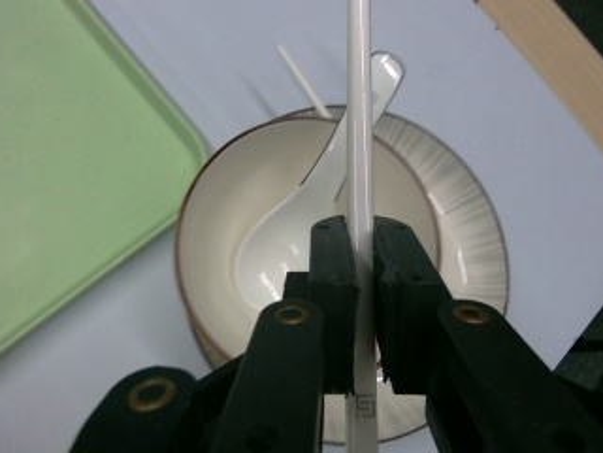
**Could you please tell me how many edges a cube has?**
Twelve edges

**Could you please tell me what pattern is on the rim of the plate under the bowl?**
Fine radiating lines

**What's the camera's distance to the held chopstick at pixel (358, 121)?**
0.088 m

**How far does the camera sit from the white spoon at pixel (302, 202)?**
0.200 m

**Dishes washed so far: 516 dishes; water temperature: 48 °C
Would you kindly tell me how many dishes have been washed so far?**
So far, 516 dishes have been washed.

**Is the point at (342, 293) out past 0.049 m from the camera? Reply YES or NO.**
YES

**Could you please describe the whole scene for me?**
A black gripper is holding a thin white stick above a table setting. Below it, a white spoon rests in a pale bowl that sits on a plate. A light green tray lies on the pale tabletop to the left.

